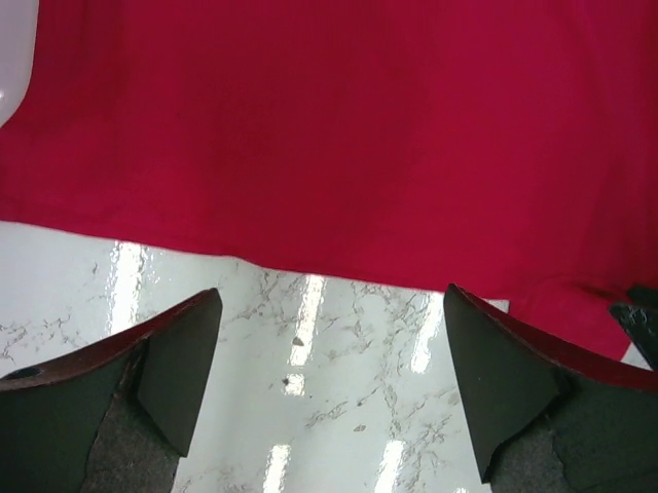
From the viewpoint of this photo, the spot at pixel (x=80, y=88) is 9.0 inches away.
The spot at pixel (x=432, y=433) is at a depth of 14.7 inches.
The distance from the spot at pixel (x=357, y=314) to the spot at pixel (x=600, y=392) is 10.2 inches.
For the spot at pixel (x=600, y=392) versus the spot at pixel (x=267, y=141), closer to the camera is the spot at pixel (x=600, y=392).
Comparing how far the spot at pixel (x=357, y=314) and the spot at pixel (x=601, y=478) are from the camera, the farther is the spot at pixel (x=357, y=314).
In this image, the depth of the spot at pixel (x=536, y=113) is roughly 12.6 inches.
Between the spot at pixel (x=432, y=433) and the spot at pixel (x=267, y=141), the distance is 11.8 inches.
